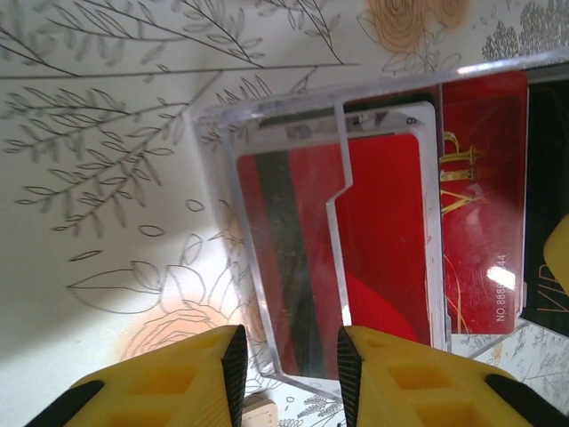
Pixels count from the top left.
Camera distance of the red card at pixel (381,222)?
Approximately 10.0 cm.
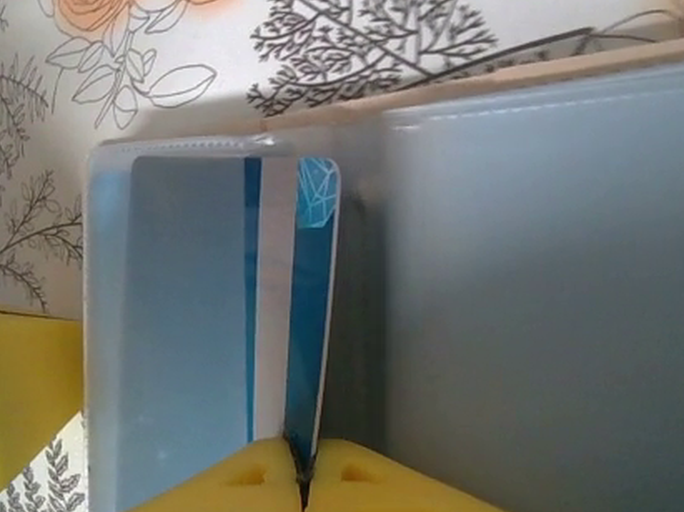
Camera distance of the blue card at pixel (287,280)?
Approximately 9.6 cm.
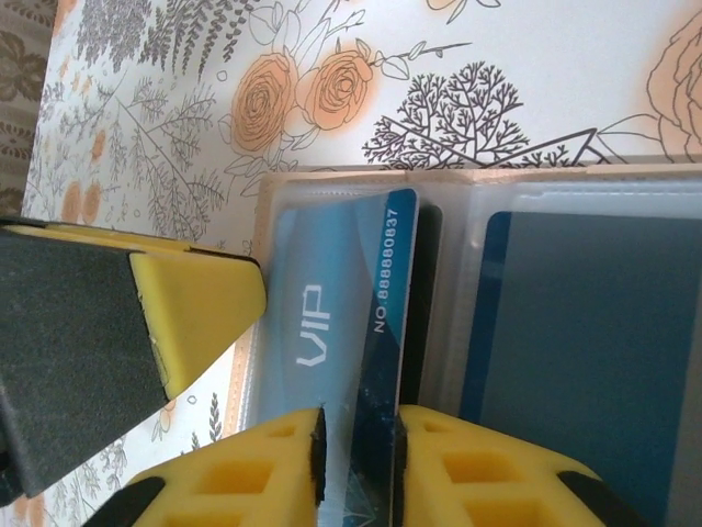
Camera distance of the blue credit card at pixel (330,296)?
Approximately 10.9 cm.
